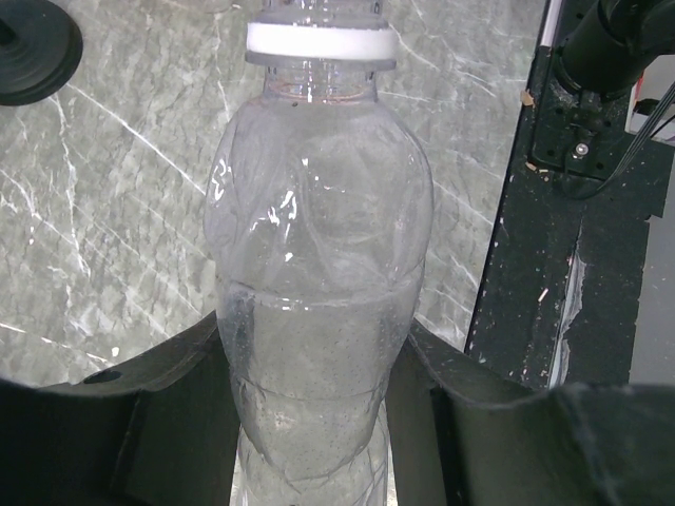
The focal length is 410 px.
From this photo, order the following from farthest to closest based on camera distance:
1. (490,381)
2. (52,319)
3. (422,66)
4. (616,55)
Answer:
(422,66) > (52,319) > (616,55) > (490,381)

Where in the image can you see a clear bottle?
(317, 242)

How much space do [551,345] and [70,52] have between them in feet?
1.573

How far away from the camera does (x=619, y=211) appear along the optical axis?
32.8cm

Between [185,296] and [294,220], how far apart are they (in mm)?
273

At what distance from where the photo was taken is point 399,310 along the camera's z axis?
0.297 ft

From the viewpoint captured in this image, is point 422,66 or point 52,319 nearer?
point 52,319

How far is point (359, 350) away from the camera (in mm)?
85

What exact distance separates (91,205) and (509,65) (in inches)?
15.16

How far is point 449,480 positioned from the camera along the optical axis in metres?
0.065

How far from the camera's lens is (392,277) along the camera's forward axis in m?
0.085

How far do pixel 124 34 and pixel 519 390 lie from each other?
0.456 meters

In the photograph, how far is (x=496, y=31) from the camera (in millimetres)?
376

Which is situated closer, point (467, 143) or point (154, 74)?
point (467, 143)

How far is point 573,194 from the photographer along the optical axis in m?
0.332

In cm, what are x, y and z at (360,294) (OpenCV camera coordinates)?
(0.5, 0.8, 8.1)

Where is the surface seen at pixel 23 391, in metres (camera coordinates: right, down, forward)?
(-0.031, 0.014, 0.041)

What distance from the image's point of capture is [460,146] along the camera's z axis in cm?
34.9
